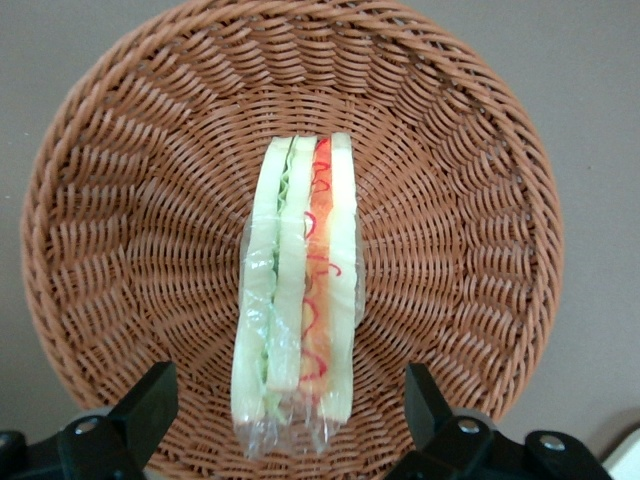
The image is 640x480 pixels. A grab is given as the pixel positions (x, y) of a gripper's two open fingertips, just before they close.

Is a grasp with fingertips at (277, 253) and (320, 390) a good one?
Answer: No

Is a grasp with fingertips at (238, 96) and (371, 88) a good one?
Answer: No

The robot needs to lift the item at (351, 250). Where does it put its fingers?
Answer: [[221, 267], [383, 265]]

